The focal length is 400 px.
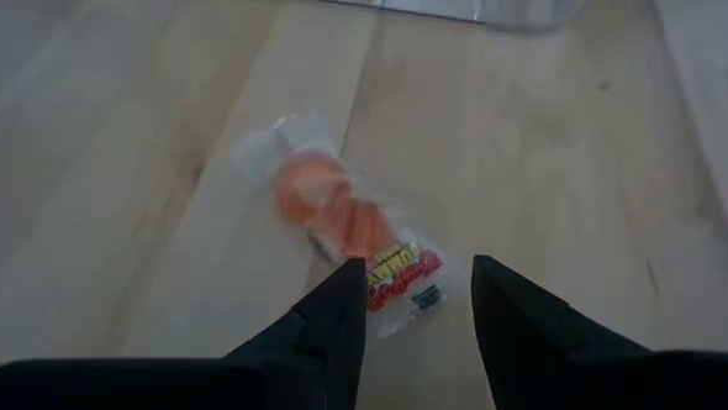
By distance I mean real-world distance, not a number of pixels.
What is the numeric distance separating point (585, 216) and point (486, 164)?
38mm

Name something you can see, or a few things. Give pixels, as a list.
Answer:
- clear wrapper [331,215]

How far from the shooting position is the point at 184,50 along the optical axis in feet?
0.581

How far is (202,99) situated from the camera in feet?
0.530

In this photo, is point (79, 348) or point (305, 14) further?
point (305, 14)

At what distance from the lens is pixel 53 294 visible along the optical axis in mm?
120

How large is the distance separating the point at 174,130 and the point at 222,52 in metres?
0.046

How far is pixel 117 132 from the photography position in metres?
0.152

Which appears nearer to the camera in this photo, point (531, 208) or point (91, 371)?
point (91, 371)

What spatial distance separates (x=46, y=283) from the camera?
0.399ft

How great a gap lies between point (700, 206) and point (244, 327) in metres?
0.159

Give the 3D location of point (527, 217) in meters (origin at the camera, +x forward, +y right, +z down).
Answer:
(0.136, 0.056, 0.004)

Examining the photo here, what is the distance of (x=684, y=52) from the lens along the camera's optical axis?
0.600ft

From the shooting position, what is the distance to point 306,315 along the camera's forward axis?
73 millimetres

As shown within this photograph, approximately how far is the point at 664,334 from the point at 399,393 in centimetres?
8.1

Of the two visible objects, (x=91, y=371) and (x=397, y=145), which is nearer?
(x=91, y=371)

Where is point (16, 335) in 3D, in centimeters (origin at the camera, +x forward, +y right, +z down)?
(11.4, -9.8, 3.7)

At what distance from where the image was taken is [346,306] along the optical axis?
0.077 m
